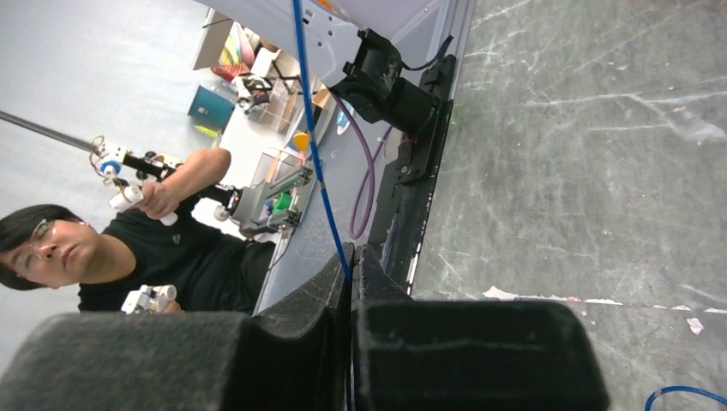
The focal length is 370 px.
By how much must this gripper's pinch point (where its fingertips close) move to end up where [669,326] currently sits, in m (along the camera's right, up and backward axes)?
(0.178, -0.052, -0.062)

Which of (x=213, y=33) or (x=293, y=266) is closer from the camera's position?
(x=293, y=266)

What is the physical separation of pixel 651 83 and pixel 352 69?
0.926 feet

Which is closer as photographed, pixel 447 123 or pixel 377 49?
pixel 377 49

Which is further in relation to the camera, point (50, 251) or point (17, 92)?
point (17, 92)

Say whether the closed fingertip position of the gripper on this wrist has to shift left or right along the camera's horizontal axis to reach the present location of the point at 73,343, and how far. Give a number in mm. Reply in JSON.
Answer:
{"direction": "left", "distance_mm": 20}

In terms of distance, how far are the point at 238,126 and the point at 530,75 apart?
266.4 cm

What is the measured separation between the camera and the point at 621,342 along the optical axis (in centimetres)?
22.8

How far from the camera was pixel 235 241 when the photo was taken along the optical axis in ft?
4.09

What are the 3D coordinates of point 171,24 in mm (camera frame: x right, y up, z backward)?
(-1559, 1411, -2894)

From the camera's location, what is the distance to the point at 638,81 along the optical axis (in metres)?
0.28

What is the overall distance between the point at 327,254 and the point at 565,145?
0.43m

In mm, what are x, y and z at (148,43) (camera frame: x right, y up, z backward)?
(-1670, 1212, -2777)

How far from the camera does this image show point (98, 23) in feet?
8.61

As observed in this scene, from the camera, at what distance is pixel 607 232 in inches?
10.29

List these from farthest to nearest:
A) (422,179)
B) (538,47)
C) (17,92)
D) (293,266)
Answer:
(17,92), (293,266), (422,179), (538,47)

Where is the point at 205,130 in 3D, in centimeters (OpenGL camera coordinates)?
(-124.5, 55.3, -279.6)

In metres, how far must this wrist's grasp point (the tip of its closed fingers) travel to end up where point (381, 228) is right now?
0.37

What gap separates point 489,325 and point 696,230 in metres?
0.26

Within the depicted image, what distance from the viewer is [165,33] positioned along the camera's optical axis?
285.7 centimetres

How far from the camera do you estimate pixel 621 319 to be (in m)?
0.23

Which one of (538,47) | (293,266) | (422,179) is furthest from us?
(293,266)

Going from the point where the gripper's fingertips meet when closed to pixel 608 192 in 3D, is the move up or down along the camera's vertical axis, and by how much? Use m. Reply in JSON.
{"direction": "up", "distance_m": 0.027}

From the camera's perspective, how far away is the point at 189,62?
2903 millimetres

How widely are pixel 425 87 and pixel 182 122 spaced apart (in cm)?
272.0

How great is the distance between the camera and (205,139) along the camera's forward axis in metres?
2.84

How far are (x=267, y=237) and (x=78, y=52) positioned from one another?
241.2cm
